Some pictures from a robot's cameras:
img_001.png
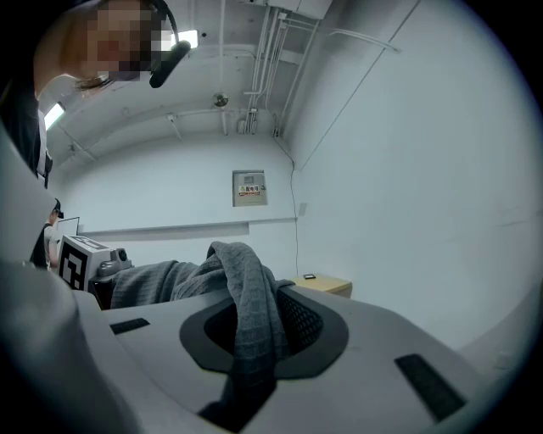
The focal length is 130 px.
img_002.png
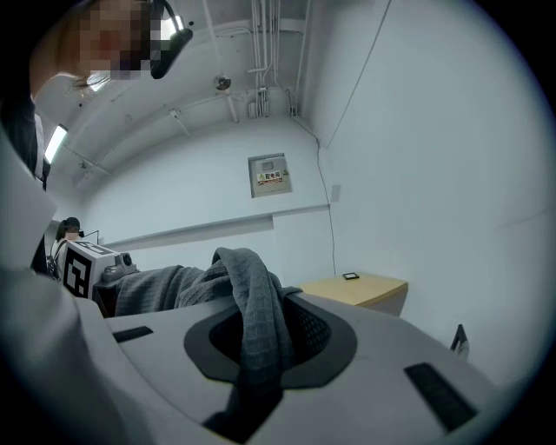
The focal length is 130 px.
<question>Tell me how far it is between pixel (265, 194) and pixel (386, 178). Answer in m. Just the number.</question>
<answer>1.14</answer>
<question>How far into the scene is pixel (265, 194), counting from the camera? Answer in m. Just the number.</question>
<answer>1.44</answer>
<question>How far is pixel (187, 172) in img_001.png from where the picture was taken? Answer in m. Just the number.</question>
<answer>1.55</answer>
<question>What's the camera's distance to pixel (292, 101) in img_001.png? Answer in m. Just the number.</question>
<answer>1.45</answer>
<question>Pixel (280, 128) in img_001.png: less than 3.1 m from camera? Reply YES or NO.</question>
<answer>YES</answer>
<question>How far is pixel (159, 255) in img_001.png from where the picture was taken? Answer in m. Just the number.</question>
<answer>1.32</answer>
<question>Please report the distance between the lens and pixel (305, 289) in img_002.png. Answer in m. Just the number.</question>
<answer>0.96</answer>
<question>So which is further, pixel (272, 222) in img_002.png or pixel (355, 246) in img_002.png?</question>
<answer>pixel (272, 222) in img_002.png</answer>
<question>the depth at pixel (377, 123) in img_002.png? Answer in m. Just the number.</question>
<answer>0.62</answer>
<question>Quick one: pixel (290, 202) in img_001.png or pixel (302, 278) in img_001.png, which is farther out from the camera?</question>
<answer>pixel (290, 202) in img_001.png</answer>
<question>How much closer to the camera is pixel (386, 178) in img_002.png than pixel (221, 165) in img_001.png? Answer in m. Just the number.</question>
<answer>0.99</answer>
